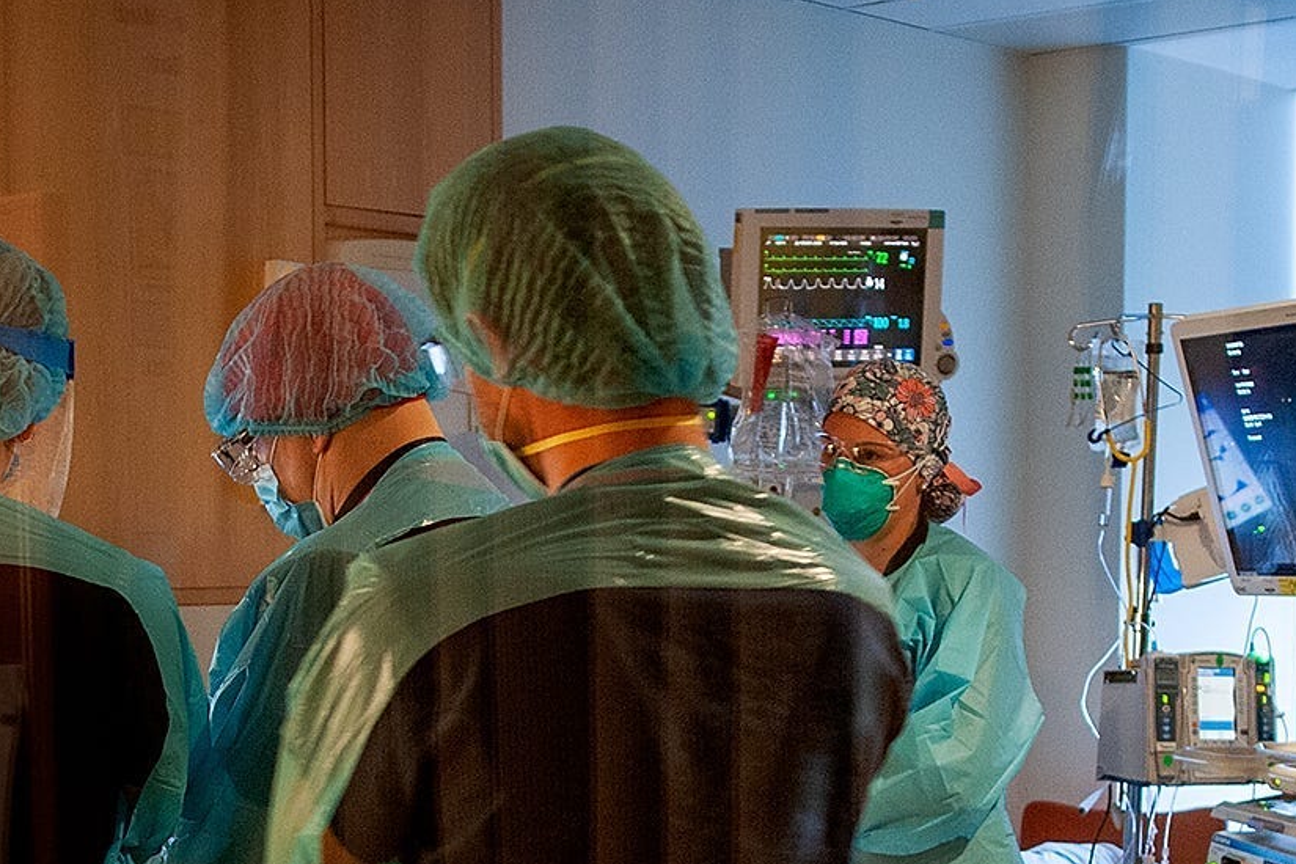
> In this picture, how far from the camera is the green surgical cap at (575,272)? Answer in a sentence.
Measured from the camera, the green surgical cap at (575,272) is 7.3 feet away.
> Compute the depth of point (172,393) in camera coordinates. Answer in a sentence.
Along the camera's viewing axis, point (172,393) is 8.4 feet out.
> Point (456,242) — depth? Answer in a sentence.
In this image, the depth of point (456,242) is roughly 7.5 feet.
